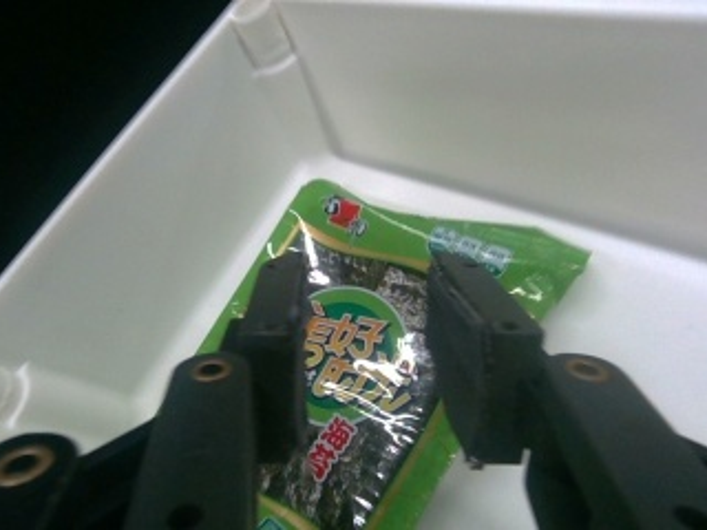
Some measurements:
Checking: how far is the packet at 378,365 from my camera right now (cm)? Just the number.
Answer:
16.1
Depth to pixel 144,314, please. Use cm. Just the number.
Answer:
19.5
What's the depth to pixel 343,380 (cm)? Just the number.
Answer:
16.1
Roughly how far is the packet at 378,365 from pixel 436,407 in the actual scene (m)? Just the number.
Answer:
0.023
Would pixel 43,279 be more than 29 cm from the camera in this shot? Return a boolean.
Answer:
False
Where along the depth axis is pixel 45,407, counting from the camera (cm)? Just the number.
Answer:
16.3
